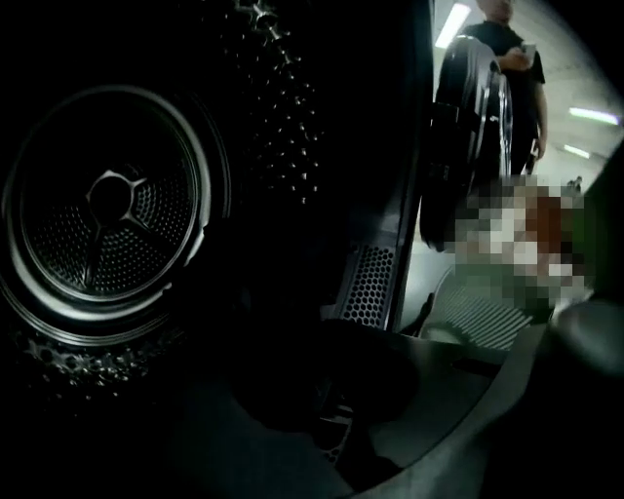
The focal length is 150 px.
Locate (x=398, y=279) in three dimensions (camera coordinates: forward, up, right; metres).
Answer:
(0.156, -0.034, 0.095)

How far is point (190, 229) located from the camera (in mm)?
317

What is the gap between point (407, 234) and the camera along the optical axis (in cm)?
15.5

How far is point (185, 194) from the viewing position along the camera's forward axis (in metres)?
0.291

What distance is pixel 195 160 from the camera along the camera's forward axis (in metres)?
0.278

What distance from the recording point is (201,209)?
0.325 m

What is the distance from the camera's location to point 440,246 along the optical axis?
0.730 feet

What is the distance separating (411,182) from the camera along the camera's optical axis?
0.132 metres

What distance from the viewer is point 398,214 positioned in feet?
0.502

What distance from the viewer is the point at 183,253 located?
1.002 ft
